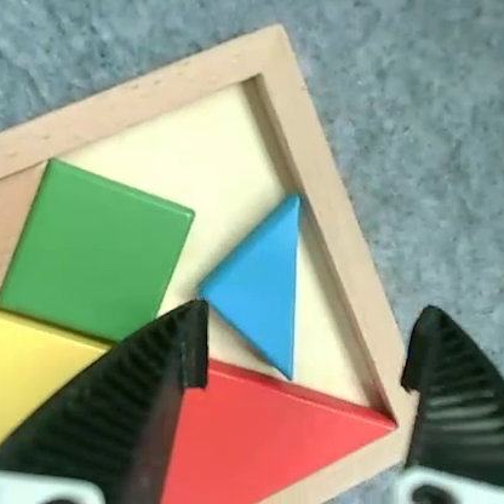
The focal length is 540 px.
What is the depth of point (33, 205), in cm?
12.2
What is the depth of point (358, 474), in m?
0.15
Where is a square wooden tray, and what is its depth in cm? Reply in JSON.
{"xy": [230, 109], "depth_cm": 13.6}
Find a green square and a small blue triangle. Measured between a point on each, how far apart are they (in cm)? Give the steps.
Green square: pixel (101, 242), depth ≈ 12.5 cm
Small blue triangle: pixel (251, 286), depth ≈ 13.4 cm
Difference across the image ≈ 3.6 cm
Depth difference = 13.4 − 12.5 = 0.9 cm
Straight-line distance = √(difference across the image² + depth difference²) = √(3.6² + 0.9²) = 3.7 cm
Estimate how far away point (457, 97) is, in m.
0.15
